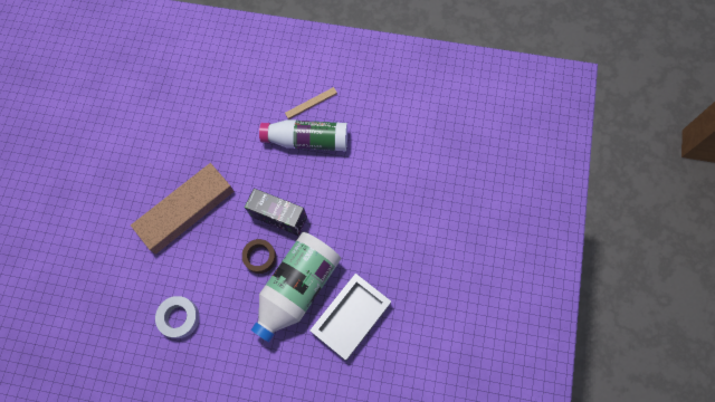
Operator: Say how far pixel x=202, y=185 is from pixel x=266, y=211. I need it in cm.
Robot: 11
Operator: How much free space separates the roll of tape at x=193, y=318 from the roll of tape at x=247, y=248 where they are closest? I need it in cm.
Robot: 9
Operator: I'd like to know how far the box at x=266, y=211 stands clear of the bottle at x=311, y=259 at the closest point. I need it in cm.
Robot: 1
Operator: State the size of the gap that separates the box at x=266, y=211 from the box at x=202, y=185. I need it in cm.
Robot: 4
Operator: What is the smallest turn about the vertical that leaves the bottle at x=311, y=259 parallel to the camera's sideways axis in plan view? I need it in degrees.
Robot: 57
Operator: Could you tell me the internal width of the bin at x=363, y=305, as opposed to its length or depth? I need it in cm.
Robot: 5
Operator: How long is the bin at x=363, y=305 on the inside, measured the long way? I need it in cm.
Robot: 8
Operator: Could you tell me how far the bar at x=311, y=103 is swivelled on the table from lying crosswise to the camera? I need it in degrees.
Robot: 30
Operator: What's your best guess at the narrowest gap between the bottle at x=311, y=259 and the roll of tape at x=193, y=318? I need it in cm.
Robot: 8
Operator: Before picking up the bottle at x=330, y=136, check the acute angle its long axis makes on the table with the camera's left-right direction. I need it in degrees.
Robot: 4
